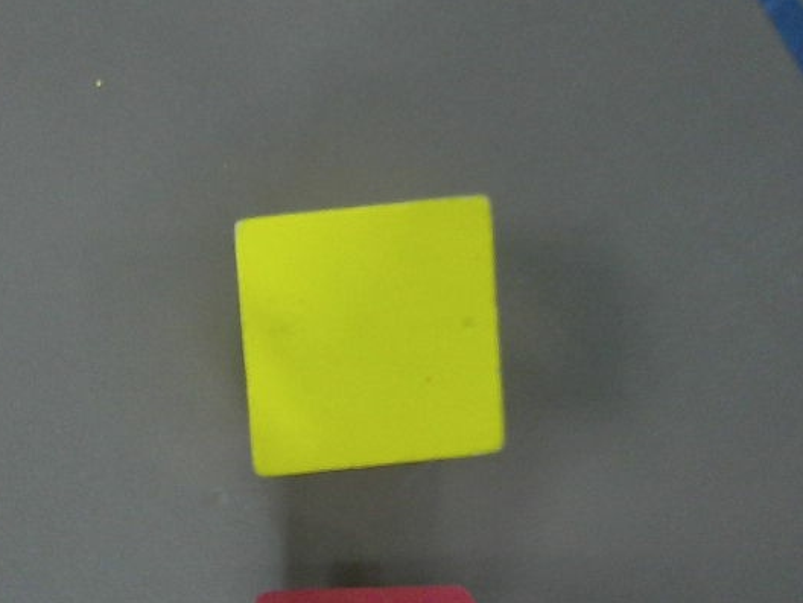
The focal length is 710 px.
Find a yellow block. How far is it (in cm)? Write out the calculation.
Pixel: (371, 317)
Endpoints: (360, 207), (383, 463)
Apparent size = √((383 − 360)² + (463 − 207)²) = 257 px
Actual size ≈ 5.0 cm
Distance from the camera = focal length × actual size ÷ apparent size = 710 × 5.0 ÷ 257 = 13.8 cm
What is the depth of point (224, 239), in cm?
18.6
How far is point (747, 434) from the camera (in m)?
0.195
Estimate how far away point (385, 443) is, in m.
0.137
